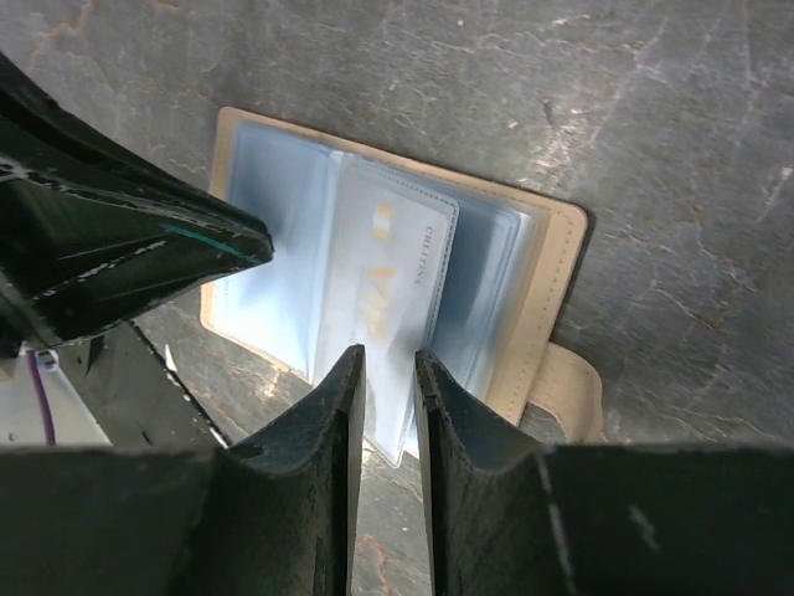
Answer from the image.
the tan card holder seen at (536,371) left/right of gripper	right
gripper advance to level with the thin credit card seen at (392,226)	37 millimeters
the tan card holder seen at (536,371) depth (from camera)	148 millimeters
side offset the thin credit card seen at (392,226)	right: 2 millimeters
